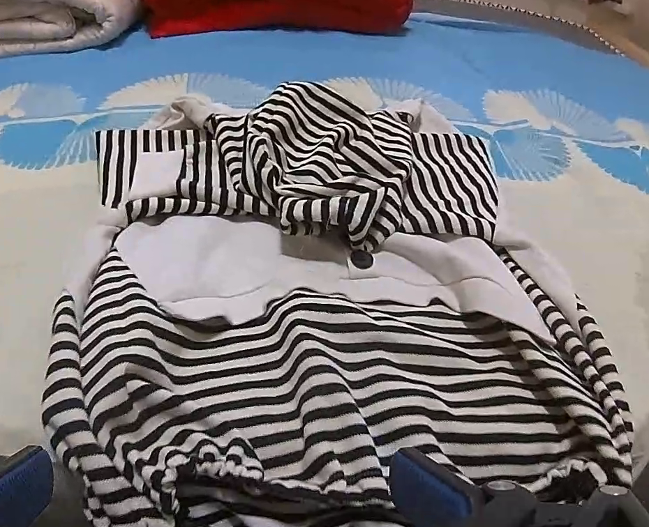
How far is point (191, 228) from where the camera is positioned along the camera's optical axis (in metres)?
0.491

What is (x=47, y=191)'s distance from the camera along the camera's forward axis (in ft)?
1.775

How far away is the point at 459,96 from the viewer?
835 mm

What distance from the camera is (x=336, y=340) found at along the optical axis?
392 mm

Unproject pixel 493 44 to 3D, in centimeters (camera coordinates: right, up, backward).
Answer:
(42.1, 52.3, -112.9)

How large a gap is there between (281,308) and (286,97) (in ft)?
0.918

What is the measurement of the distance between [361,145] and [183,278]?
255 millimetres

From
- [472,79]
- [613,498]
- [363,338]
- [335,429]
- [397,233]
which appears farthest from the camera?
[472,79]

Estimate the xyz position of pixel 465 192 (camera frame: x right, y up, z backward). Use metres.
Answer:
(0.153, 0.077, -0.546)

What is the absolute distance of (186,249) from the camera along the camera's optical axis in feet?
1.532

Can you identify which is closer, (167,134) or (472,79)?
(167,134)

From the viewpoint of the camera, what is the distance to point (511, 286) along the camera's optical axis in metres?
0.448

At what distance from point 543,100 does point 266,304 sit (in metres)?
0.736

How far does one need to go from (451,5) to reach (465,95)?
759 millimetres

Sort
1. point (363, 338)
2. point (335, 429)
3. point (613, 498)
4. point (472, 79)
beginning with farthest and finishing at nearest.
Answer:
point (472, 79), point (363, 338), point (335, 429), point (613, 498)

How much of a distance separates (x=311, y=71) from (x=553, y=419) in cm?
69.8

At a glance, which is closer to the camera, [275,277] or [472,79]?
[275,277]

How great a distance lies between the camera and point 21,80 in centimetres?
83.4

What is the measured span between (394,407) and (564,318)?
0.188 meters

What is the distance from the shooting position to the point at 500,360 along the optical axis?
0.402 metres

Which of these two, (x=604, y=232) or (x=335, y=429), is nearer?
(x=335, y=429)

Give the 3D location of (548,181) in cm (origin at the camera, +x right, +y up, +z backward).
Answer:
(30.1, 11.3, -64.4)

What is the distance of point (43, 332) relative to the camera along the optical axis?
382 millimetres
